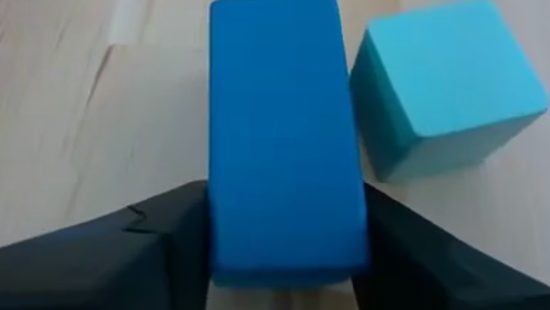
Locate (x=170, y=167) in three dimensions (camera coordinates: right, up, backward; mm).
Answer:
(-28, -3, -122)

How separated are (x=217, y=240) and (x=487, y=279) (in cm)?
4.2

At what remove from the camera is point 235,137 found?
0.289 feet

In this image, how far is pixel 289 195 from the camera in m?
0.085

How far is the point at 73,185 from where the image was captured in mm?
119

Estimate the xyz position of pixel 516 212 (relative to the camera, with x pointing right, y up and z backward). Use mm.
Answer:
(59, -14, -122)

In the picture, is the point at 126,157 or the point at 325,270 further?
the point at 126,157

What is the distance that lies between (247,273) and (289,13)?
5.4 cm

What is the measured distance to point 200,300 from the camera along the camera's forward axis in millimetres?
88

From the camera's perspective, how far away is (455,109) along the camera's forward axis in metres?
0.097

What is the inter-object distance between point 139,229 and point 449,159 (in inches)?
3.01

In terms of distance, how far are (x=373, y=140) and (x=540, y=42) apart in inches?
2.59

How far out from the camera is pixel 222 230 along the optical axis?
0.083m

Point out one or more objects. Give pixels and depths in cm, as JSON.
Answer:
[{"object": "light cyan cube", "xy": [442, 99], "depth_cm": 9.8}, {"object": "darker blue block", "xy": [285, 135], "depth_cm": 8.9}]

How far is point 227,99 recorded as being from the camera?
0.297ft

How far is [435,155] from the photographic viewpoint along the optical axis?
0.349ft

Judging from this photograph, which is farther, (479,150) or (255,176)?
(479,150)

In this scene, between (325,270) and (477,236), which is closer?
(325,270)
